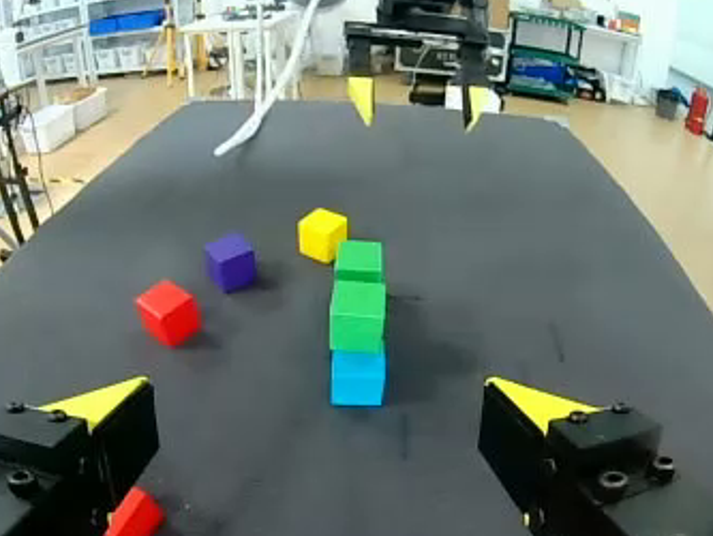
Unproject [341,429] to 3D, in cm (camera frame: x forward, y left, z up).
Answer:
(25.1, 0.8, -9.4)

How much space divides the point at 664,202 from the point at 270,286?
8.508ft

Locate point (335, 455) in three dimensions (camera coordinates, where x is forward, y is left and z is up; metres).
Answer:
(0.236, 0.011, -0.104)

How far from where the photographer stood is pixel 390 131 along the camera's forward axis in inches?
24.91

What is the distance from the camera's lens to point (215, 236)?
404 millimetres

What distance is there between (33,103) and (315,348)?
424.6 cm

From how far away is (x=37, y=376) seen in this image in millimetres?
253

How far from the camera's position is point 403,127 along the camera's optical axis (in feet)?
2.121

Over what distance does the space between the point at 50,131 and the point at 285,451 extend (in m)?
3.111

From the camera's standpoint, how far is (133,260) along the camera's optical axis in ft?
1.210

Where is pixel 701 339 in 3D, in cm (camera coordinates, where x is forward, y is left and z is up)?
(30.1, -29.3, -6.9)

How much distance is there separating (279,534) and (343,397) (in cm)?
9.2

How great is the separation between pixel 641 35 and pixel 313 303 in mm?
5075

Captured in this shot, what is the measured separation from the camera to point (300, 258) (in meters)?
0.383

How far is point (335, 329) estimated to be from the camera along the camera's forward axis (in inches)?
9.83

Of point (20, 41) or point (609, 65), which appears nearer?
point (20, 41)

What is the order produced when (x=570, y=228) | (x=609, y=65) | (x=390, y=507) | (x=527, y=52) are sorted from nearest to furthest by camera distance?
(x=390, y=507) → (x=570, y=228) → (x=527, y=52) → (x=609, y=65)

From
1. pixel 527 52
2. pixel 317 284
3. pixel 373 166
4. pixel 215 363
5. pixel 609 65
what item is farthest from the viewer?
pixel 609 65

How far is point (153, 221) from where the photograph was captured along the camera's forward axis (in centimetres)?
41.9

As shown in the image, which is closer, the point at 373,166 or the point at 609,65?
the point at 373,166

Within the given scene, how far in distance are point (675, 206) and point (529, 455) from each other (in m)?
2.724

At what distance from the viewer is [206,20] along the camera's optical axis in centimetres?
216.1

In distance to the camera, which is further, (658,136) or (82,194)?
(658,136)
